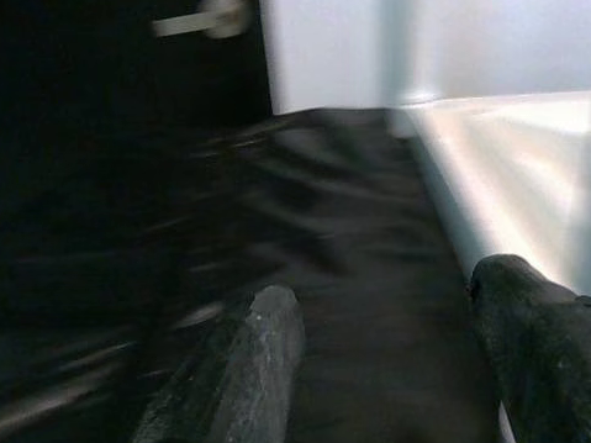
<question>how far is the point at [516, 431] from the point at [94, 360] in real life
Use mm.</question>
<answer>261</answer>
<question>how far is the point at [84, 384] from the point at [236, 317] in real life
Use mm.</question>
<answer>225</answer>
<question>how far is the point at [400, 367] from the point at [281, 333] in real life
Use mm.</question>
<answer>181</answer>
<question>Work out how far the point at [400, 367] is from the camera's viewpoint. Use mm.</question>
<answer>248</answer>
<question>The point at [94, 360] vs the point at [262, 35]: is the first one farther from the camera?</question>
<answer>No</answer>
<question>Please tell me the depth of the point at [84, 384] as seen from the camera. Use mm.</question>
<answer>272</answer>
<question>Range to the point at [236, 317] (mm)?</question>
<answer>84</answer>
